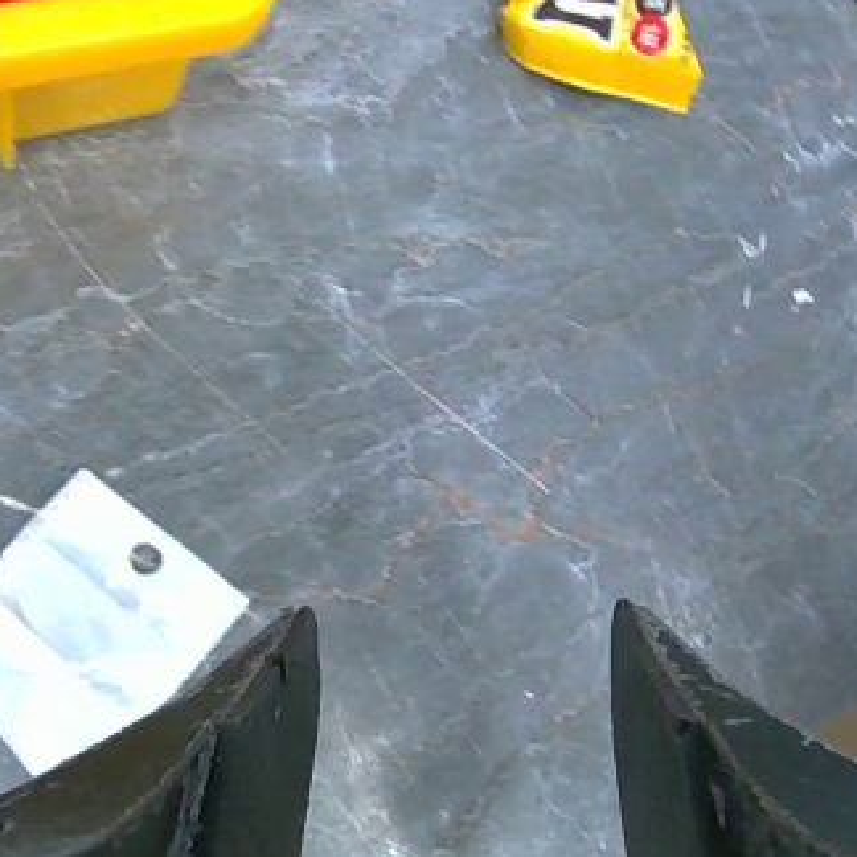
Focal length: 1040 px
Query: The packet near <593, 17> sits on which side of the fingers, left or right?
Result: Right, as far as I can tell.
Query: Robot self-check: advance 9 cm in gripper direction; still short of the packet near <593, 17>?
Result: Yes
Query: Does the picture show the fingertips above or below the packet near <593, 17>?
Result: In the picture, the fingertips are below the packet near <593, 17>.
